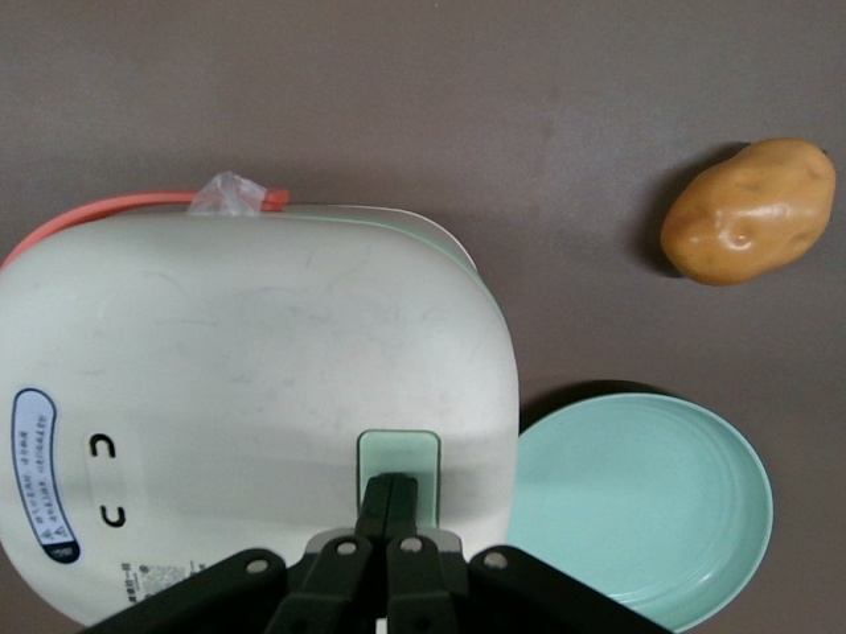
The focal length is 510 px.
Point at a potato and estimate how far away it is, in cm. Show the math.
Location: (756, 210)
Endpoints: (722, 163), (780, 265)
Size in pixels = √((780 − 722)² + (265 − 163)²) = 117 px
Real size ≈ 6.3 cm
Depth = focal length × real size / size in pixels = 510 × 6.3 / 117 = 27.5 cm
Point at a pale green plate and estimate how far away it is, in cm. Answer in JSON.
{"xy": [644, 494], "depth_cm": 35.7}
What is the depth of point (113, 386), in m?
0.15
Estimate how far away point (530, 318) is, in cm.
33.3
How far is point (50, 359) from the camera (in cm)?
15.1
